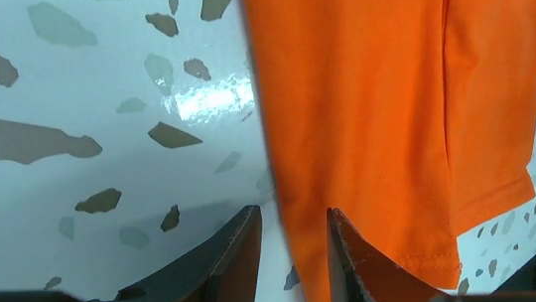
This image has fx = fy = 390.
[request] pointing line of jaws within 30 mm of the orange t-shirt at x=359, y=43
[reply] No.
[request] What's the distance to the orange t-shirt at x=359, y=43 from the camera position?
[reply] 162 mm.
